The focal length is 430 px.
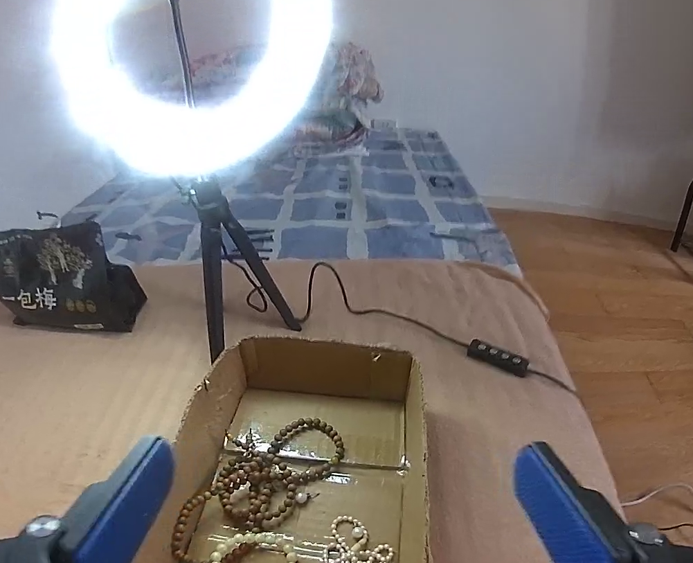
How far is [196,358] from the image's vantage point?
44.6 centimetres

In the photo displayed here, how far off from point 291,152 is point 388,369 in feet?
2.964

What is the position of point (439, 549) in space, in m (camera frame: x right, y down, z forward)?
(0.070, 0.196, 0.264)

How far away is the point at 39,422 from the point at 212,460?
218 mm

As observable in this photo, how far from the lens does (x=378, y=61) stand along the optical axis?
4.687ft

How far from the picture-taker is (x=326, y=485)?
1.011ft

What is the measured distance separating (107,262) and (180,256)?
23.2 cm

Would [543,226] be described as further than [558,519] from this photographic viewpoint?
Yes

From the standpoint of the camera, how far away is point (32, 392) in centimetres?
38.2

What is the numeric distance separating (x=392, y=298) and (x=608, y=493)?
342mm

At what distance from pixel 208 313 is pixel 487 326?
32.0 cm

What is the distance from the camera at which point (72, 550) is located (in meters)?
0.056

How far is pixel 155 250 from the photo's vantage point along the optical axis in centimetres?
68.1

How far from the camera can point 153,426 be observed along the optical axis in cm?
35.9

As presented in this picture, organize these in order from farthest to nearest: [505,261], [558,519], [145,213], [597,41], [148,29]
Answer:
1. [597,41]
2. [148,29]
3. [145,213]
4. [505,261]
5. [558,519]

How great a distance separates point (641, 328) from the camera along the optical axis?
101.0cm

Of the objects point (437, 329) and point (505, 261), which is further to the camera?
point (505, 261)

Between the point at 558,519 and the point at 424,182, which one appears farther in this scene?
the point at 424,182

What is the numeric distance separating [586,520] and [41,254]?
0.578 m

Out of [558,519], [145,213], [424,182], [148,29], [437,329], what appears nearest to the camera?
[558,519]

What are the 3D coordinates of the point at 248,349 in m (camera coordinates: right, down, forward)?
(-0.089, 0.061, 0.376)

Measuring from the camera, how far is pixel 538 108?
147.3 centimetres

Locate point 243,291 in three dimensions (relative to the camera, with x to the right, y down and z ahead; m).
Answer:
(-0.137, 0.013, 0.557)
